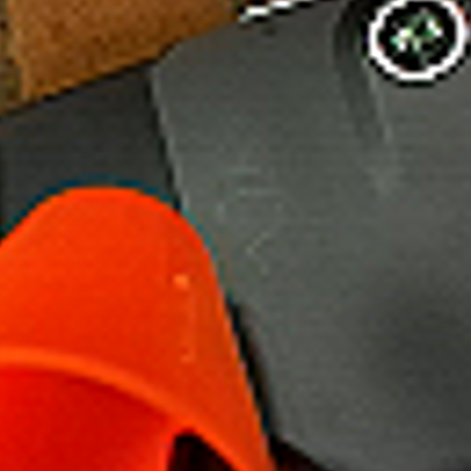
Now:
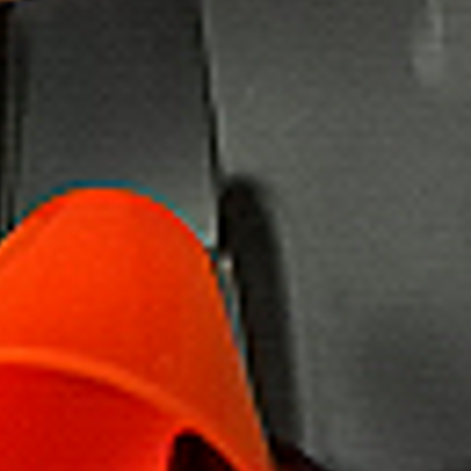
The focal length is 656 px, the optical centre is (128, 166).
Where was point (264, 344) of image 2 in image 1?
hidden
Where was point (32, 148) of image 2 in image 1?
hidden
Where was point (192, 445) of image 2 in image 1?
on the gripper
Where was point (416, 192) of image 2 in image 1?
[394, 301]
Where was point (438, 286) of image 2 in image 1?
[430, 393]
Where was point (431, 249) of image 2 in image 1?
[417, 357]
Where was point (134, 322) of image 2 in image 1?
on the gripper
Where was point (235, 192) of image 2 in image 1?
hidden
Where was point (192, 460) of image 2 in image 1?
on the gripper
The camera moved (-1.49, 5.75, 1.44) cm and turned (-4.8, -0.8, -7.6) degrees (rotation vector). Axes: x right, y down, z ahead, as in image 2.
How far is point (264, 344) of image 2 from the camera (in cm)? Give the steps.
In image 1: hidden, so can't triangulate
Estimated depth ≈ 43.5 cm
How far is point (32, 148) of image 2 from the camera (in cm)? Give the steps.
In image 1: hidden, so can't triangulate
Estimated depth ≈ 54.4 cm
